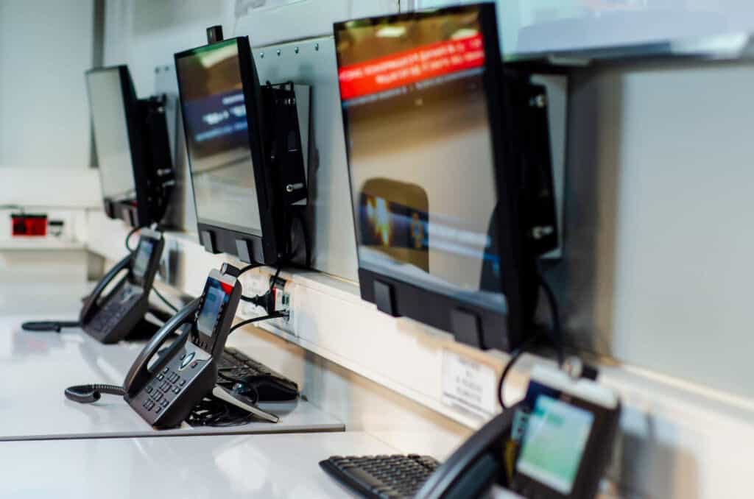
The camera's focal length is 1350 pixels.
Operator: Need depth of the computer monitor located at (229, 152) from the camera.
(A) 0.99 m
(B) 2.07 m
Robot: B
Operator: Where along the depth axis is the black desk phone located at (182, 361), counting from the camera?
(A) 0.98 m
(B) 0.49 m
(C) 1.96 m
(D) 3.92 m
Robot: C
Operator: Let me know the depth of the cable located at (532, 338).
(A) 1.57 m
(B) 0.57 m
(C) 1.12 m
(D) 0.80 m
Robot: A
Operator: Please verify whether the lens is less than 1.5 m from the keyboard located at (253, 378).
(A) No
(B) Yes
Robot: A
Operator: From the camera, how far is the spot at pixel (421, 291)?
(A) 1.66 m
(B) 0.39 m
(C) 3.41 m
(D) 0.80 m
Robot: A
